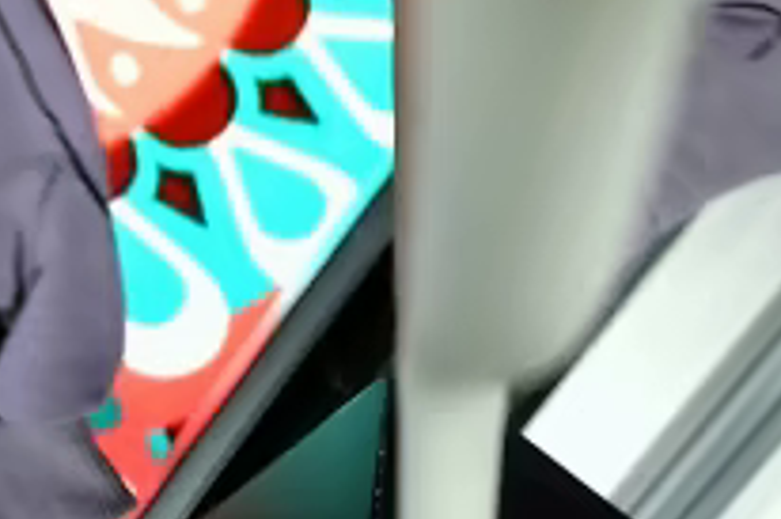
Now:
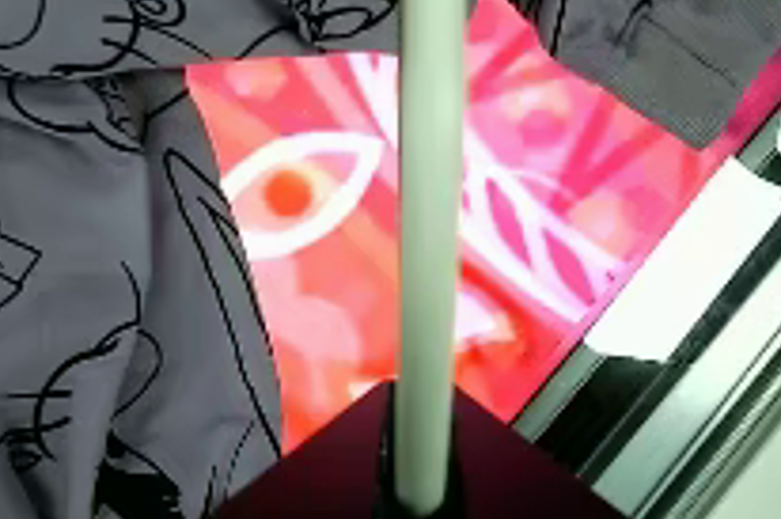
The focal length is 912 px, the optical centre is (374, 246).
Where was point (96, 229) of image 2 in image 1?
out of view
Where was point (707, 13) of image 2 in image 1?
out of view
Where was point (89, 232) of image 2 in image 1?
out of view
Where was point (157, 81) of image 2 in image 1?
out of view
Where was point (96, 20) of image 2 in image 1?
out of view
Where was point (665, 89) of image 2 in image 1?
out of view
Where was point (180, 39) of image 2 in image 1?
out of view
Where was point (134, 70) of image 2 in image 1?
out of view
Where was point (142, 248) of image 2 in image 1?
out of view
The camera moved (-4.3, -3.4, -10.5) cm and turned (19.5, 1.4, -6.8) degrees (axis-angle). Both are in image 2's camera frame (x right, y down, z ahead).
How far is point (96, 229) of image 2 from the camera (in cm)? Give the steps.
Match in image 1: out of view, so can't triangulate
Estimated depth: about 31.5 cm
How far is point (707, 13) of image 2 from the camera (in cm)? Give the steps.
Match in image 1: out of view, so can't triangulate
Estimated depth: about 34.3 cm
